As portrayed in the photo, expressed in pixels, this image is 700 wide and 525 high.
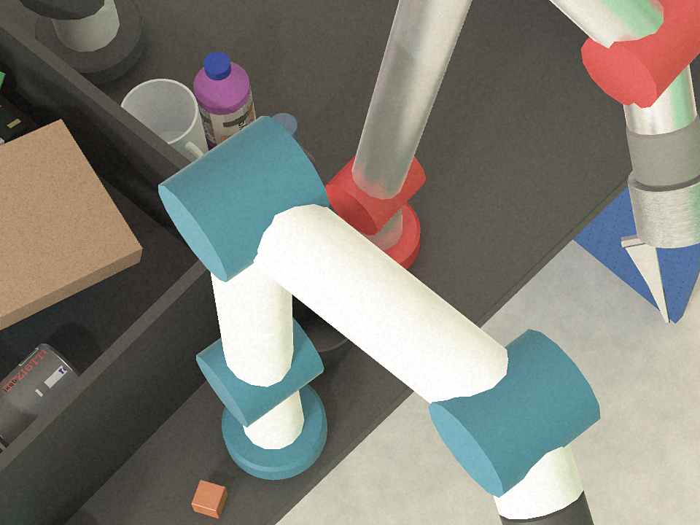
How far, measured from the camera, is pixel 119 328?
67.44 inches

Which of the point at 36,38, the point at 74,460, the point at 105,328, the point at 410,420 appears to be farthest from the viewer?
the point at 410,420

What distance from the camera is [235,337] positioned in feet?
4.320

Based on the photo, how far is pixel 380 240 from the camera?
1.686 meters

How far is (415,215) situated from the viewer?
173.0cm

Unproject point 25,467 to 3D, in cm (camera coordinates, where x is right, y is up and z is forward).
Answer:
(-31.1, -19.6, 145.0)

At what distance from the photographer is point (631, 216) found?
97.48 inches

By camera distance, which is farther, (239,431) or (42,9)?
(42,9)

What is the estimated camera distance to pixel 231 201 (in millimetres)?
1065

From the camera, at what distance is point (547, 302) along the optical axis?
8.704 ft

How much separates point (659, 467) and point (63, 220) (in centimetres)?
131.3

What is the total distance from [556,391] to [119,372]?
554 millimetres

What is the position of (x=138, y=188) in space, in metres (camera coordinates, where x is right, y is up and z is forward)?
(-0.239, 0.084, 1.719)

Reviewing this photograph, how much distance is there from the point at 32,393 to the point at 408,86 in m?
0.556

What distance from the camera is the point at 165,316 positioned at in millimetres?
1490

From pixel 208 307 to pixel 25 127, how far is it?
0.337 m

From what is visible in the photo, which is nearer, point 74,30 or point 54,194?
point 54,194
